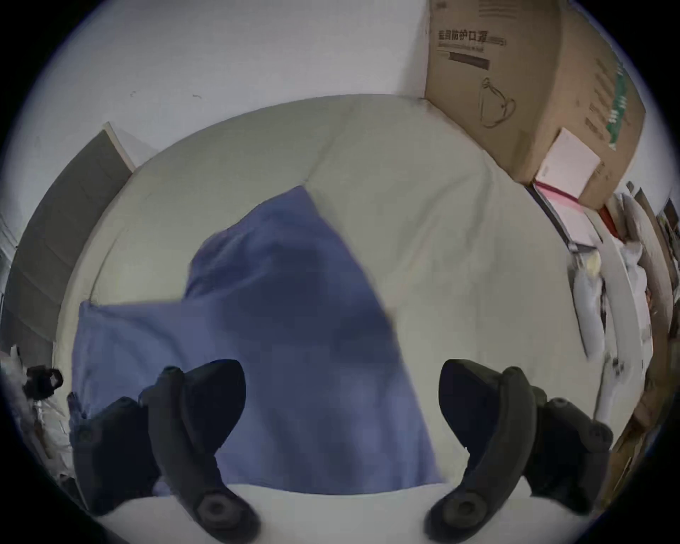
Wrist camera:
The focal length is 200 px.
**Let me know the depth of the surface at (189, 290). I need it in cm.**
about 19.1 cm

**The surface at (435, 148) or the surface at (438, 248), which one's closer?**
the surface at (438, 248)

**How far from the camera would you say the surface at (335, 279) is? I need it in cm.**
about 18.8 cm

